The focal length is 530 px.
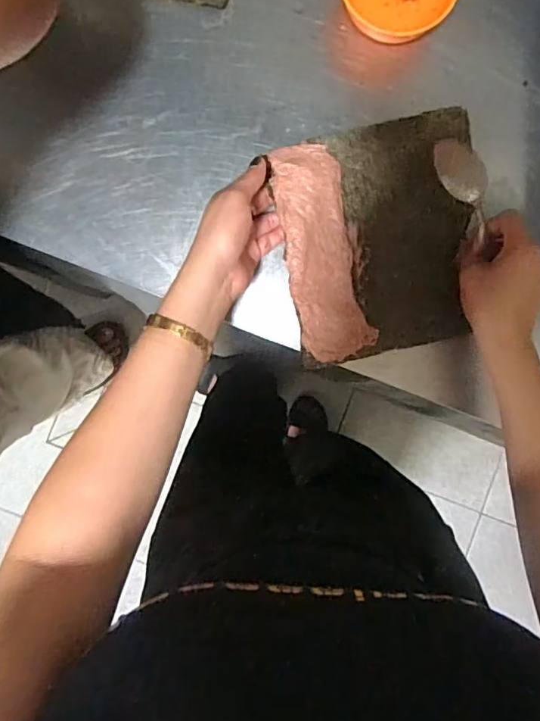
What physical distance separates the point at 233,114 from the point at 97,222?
0.535 feet

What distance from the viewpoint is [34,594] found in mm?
286

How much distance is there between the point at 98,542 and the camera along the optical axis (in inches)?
12.39

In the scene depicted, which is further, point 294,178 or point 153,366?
point 294,178

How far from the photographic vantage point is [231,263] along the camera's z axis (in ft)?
1.320

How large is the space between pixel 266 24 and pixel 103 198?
22.7 cm

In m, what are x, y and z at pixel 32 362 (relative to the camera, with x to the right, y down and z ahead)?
(-0.301, 0.001, 0.683)

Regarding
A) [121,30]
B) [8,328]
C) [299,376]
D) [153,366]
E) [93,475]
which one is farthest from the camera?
[299,376]

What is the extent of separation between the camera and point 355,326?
0.478 m

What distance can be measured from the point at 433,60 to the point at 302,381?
2.934 ft

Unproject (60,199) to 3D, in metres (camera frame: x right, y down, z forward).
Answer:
(-0.194, -0.149, 0.488)

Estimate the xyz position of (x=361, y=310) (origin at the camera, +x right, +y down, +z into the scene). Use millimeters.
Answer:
(84, -46, 481)

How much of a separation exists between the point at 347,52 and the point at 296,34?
5.2 centimetres

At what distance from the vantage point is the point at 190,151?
0.489 m

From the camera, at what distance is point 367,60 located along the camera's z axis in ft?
1.592

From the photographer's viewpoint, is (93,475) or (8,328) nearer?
(93,475)

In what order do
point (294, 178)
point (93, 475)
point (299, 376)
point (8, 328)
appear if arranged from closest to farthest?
point (93, 475), point (294, 178), point (8, 328), point (299, 376)

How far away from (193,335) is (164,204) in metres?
0.169

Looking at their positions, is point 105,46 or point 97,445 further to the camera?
point 105,46

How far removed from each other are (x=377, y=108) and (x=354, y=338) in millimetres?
220

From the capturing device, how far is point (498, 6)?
0.487 metres

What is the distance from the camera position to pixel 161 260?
1.611 feet

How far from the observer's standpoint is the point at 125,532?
1.103ft
